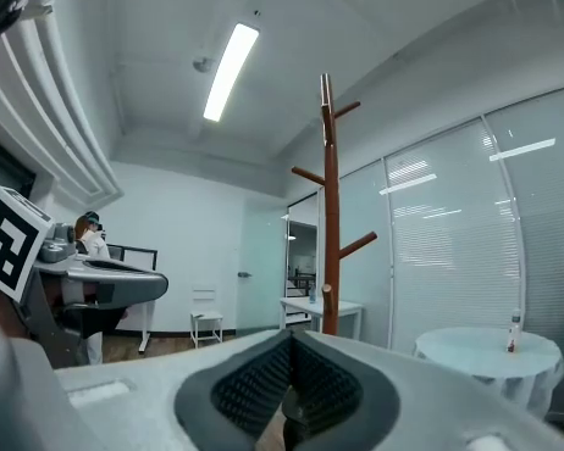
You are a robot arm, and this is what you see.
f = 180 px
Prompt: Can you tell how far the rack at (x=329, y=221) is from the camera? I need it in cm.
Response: about 39.9 centimetres

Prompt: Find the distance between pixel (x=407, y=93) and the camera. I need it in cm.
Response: about 161.9 centimetres

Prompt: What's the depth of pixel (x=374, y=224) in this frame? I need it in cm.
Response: about 187.5 centimetres

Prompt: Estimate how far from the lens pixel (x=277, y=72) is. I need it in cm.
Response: about 193.8 centimetres

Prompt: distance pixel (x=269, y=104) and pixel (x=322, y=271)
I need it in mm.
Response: about 2495 millimetres

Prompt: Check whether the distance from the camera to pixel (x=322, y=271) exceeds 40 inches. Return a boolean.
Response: true

